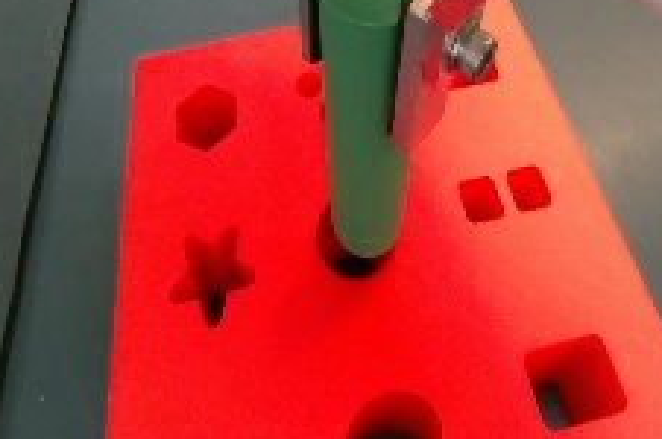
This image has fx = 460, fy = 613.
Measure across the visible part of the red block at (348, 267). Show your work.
Actual span ≈ 23.1 cm
Opposite edges: (121, 267), (634, 267)
Apparent span = 634 - 121 = 513 px
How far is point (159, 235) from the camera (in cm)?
21.5
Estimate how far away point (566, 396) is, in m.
0.217
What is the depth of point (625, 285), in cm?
20.0
